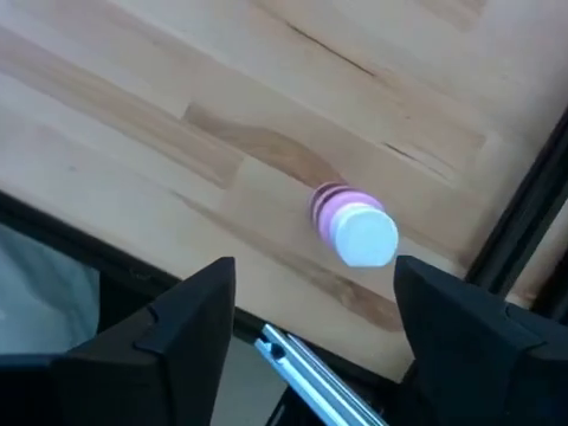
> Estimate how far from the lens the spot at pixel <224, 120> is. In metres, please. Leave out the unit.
0.250
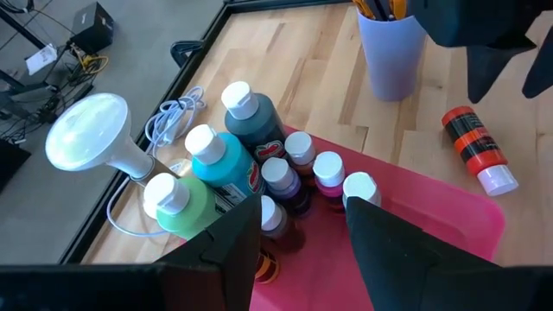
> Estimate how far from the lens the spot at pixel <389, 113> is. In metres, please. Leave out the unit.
0.374
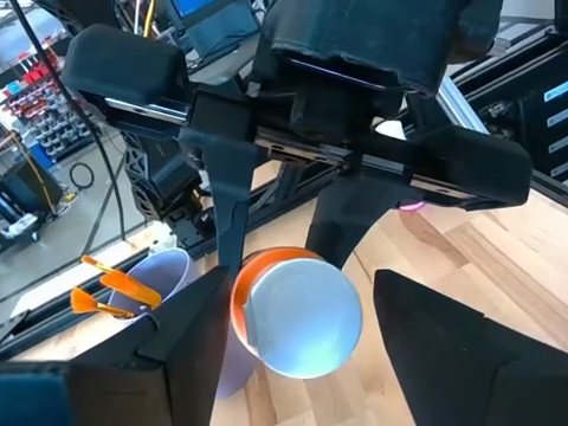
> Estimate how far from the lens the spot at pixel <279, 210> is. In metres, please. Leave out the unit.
0.537
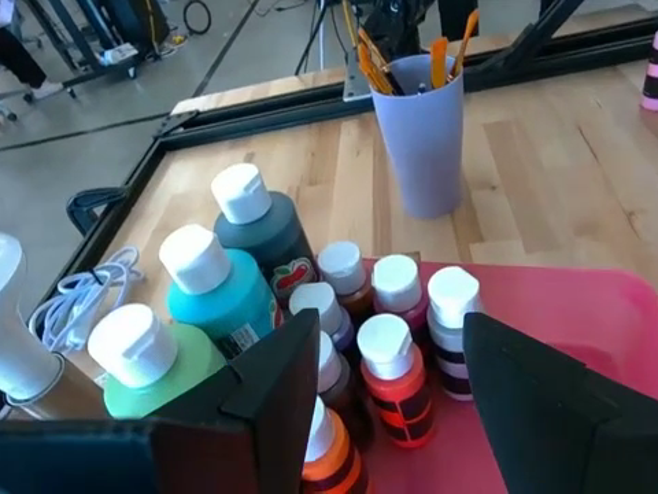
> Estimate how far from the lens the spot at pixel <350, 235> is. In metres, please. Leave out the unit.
0.436
